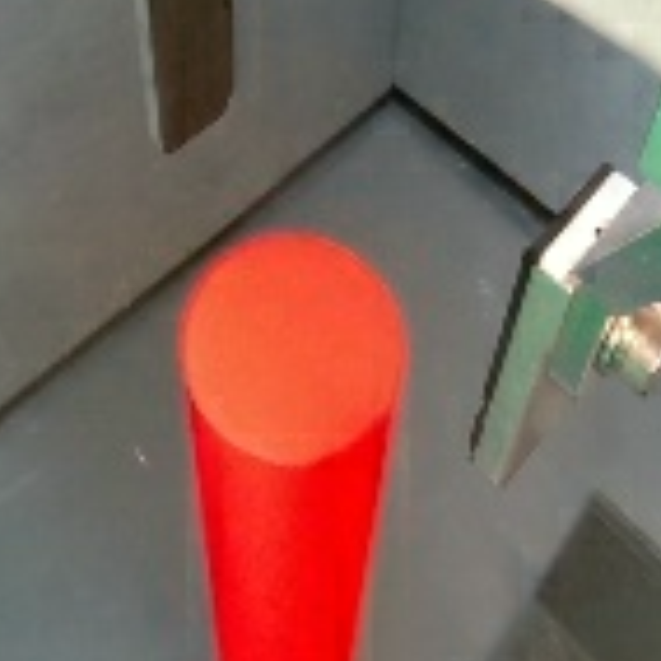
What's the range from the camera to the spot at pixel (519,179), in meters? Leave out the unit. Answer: 0.413
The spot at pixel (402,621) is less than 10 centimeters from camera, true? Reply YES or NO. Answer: NO
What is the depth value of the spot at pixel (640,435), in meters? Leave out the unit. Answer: 0.341
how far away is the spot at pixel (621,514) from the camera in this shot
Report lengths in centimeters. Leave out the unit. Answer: 27.7
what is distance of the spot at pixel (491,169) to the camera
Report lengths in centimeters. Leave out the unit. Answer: 42.8
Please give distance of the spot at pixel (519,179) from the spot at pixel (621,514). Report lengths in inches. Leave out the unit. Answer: 7.0
